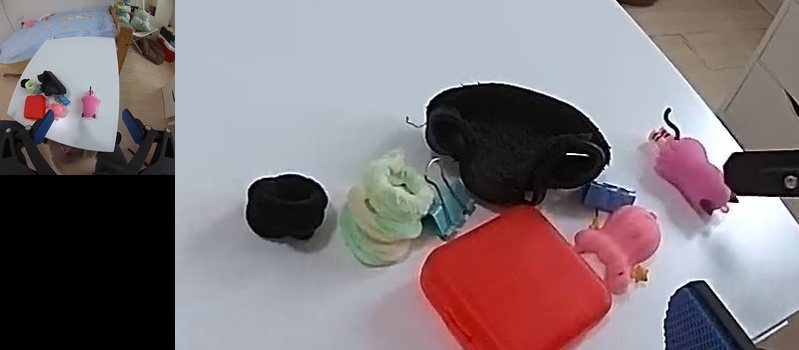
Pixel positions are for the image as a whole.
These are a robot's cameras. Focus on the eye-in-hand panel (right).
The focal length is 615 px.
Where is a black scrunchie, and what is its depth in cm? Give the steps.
Position in the image: (288, 210)
Edge pixels: (245, 204), (326, 211)
Apparent span = √((326 - 245)² + (211 - 204)²) = 81 px
Actual span ≈ 3.3 cm
Distance = focal length × actual span / apparent span = 615 × 3.3 / 81 = 25.1 cm
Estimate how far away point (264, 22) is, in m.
0.352
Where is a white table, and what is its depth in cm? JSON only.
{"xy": [333, 39], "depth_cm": 35.1}
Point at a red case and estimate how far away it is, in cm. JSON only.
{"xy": [512, 297], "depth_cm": 23.0}
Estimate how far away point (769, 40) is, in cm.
100.4
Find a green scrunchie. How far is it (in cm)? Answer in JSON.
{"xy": [384, 213], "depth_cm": 24.7}
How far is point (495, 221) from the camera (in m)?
0.254
